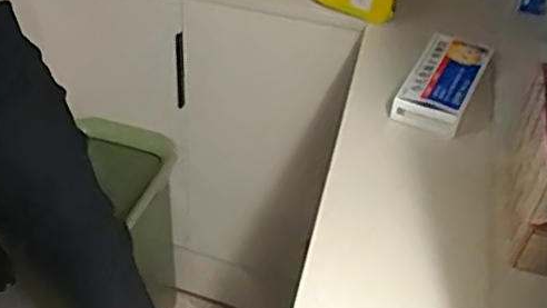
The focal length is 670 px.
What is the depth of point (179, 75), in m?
1.134
